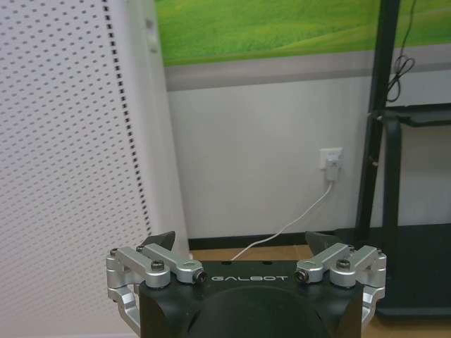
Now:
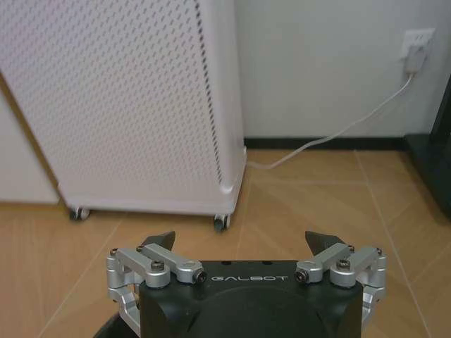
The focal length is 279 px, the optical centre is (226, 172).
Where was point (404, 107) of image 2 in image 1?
[330, 207]
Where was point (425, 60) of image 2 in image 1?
[340, 171]
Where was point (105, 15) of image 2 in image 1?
[47, 180]
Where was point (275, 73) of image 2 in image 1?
[217, 183]
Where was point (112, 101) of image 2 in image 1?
[52, 248]
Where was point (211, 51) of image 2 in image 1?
[150, 206]
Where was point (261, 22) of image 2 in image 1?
[200, 142]
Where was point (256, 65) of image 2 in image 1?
[199, 176]
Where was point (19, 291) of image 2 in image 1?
out of view
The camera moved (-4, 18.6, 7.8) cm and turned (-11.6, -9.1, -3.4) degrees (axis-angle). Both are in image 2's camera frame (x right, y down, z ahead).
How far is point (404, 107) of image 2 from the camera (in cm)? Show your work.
Match in image 1: (330, 207)
Lens distortion: small
With the camera's turn undone = (330, 207) rotated by (11.6, 9.1, 3.4) degrees = (382, 159)
Disparity in y = 159 − 107 = 52 px
Pixels from centre = 159 − 172 = -13 px
Depth = (focal length × move down − pixels from centre × move ahead) ÷ disparity = (279 × 18.6 − (-13) × 7.8) ÷ 52 = (5189.4 − (-101.4)) ÷ 52 = 5290.8 ÷ 52 = 101.7 cm
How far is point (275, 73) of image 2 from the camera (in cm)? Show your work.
Match in image 1: (217, 183)
Lens distortion: small
With the camera's turn undone = (217, 183) rotated by (11.6, 9.1, 3.4) degrees = (263, 127)
Disparity in y = 127 − 73 = 54 px
Pixels from centre = 127 − 172 = -45 px
Depth = (focal length × move down − pixels from centre × move ahead) ÷ disparity = (279 × 18.6 − (-45) × 7.8) ÷ 54 = (5189.4 − (-351)) ÷ 54 = 5540.4 ÷ 54 = 102.6 cm
